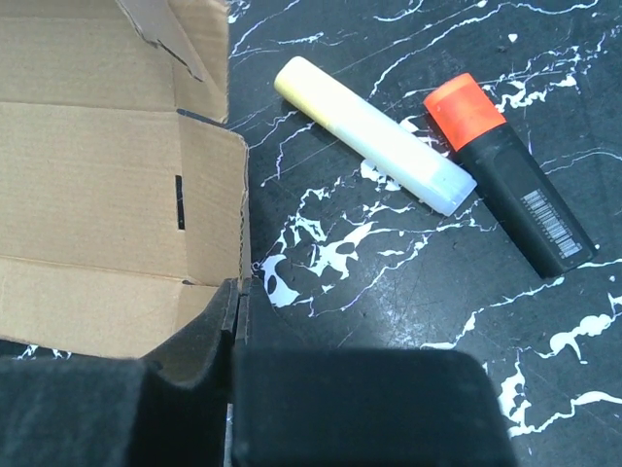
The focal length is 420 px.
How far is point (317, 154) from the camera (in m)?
0.234
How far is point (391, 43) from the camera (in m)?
0.239
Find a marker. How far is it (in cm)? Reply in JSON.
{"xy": [530, 209], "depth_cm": 19.2}
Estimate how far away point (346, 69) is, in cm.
24.1
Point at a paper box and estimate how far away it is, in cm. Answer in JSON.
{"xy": [29, 150], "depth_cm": 18.7}
